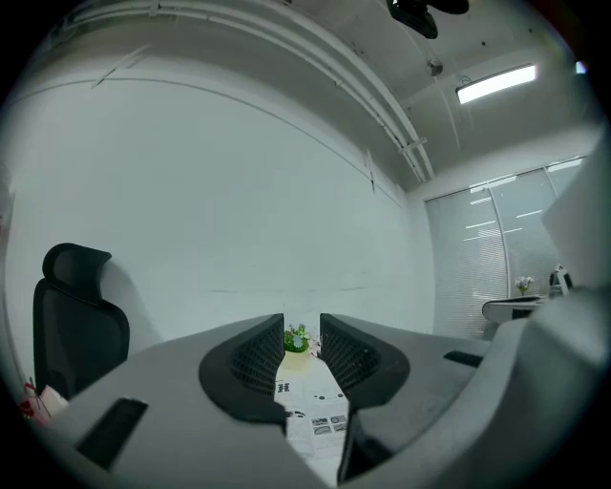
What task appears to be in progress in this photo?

The gripper appears to be approaching a small green plant, possibly in order to grasp it.

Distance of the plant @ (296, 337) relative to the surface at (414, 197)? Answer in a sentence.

The distance separating the surface at (414, 197) and the plant @ (296, 337) is roughly 2893 mm.

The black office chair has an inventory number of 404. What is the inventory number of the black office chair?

404

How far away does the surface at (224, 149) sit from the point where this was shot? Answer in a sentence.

As far as I can tell, the surface at (224, 149) is 578 mm from the camera.

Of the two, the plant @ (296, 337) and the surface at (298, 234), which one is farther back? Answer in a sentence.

In terms of distance to the camera, between the plant @ (296, 337) and the surface at (298, 234) the larger belongs to the surface at (298, 234).

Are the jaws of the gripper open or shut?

The jaws of the gripper are open.

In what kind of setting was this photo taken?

An indoor office room

